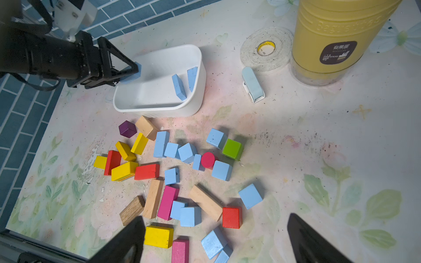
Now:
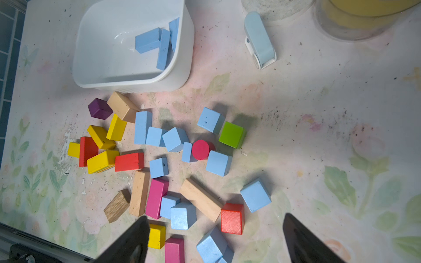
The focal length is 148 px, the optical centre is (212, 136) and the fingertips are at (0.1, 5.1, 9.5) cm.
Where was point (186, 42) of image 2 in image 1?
[201, 82]
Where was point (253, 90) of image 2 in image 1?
[249, 118]
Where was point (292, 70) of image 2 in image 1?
[276, 104]
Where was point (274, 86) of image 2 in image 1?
[264, 115]
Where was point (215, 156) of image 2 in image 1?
[219, 164]
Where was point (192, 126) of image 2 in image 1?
[201, 143]
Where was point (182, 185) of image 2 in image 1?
[190, 190]
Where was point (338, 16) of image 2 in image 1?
[303, 72]
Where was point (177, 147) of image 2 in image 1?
[189, 158]
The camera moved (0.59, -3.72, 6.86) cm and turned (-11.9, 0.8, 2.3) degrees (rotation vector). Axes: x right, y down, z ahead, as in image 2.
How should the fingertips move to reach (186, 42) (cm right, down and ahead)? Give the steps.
Match in image 1: (201, 82)
Lens distortion: small
With the camera's turn undone = (201, 82) rotated by (11.9, -0.8, -2.3) degrees = (195, 44)
Disparity in x = 195 − 186 = 9 px, too small to triangulate
Estimated depth ≈ 24.4 cm
Right of the camera ≈ -4.3 cm
Down from the camera ≈ -14.4 cm
Offset = (right, down, depth) − fingertips = (-4.3, -14.4, 24.4) − (0.1, 5.1, 9.5) = (-4.4, -19.5, 14.9) cm
Between the fingers? no
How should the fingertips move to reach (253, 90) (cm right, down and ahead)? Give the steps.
Match in image 1: (249, 118)
Lens distortion: small
With the camera's turn undone = (249, 118) rotated by (11.9, -0.8, -2.3) degrees = (247, 84)
Disparity in x = 247 − 253 = -6 px, too small to triangulate
Estimated depth ≈ 24.3 cm
Right of the camera ≈ 6.7 cm
Down from the camera ≈ -7.0 cm
Offset = (right, down, depth) − fingertips = (6.7, -7.0, 24.3) − (0.1, 5.1, 9.5) = (6.6, -12.1, 14.8) cm
Between the fingers? no
